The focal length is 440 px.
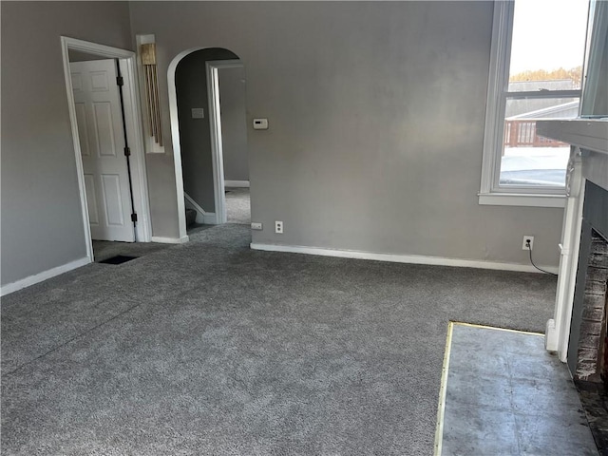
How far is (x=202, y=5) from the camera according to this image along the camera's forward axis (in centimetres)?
413

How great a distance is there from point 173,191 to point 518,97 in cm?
342

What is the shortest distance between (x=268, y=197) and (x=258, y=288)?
1.21 m

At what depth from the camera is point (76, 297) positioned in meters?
3.29

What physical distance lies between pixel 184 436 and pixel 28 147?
2849mm

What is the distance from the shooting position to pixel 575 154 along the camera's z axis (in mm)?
2117

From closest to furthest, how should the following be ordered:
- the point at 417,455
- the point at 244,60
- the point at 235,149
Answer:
the point at 417,455
the point at 244,60
the point at 235,149

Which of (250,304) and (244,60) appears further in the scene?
(244,60)

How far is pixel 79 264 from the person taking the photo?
4039mm

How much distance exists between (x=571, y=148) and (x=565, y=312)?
0.85m

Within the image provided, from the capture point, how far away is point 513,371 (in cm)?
222

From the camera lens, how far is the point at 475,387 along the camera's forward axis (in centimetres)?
210

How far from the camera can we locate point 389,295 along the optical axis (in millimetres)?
3246

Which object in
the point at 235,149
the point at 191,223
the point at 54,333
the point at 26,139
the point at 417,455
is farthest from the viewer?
the point at 235,149

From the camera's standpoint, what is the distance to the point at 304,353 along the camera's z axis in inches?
96.2

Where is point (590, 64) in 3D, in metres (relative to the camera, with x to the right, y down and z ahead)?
(1.23, -0.70, 1.88)

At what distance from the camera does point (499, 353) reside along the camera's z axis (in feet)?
7.86

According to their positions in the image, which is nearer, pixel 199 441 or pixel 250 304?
pixel 199 441

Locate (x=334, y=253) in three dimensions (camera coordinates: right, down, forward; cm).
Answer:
(30, 24, 425)

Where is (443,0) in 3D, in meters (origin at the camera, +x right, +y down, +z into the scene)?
(1.12, -1.83, 3.51)

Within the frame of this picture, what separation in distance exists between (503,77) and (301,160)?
183 centimetres

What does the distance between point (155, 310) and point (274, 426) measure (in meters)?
1.51

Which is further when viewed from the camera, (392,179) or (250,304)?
(392,179)
